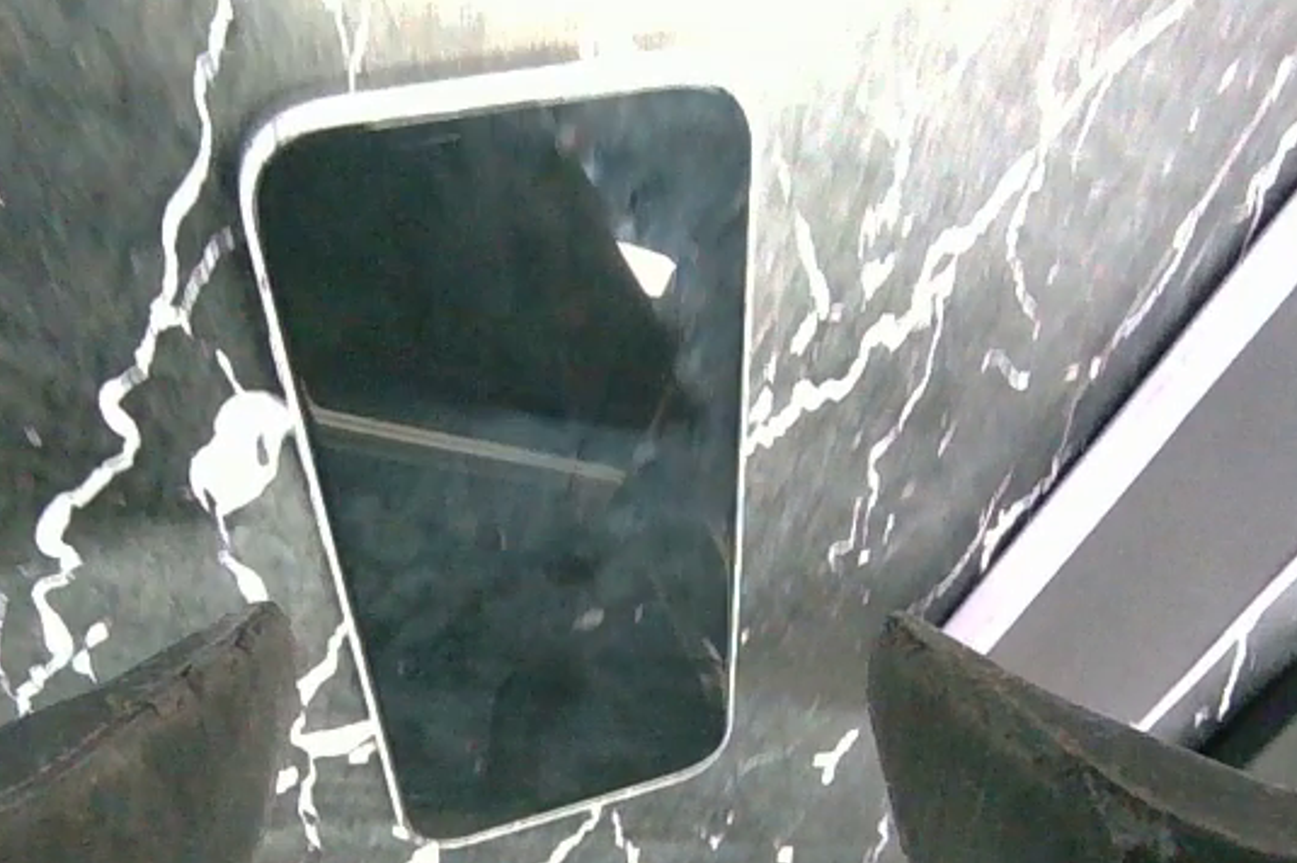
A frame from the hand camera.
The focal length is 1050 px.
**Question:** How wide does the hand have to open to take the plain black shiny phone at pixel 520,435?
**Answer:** 0.08 meters

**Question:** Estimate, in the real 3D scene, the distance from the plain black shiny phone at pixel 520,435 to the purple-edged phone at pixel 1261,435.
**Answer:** 0.16 meters

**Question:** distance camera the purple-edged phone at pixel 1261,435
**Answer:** 0.22 meters

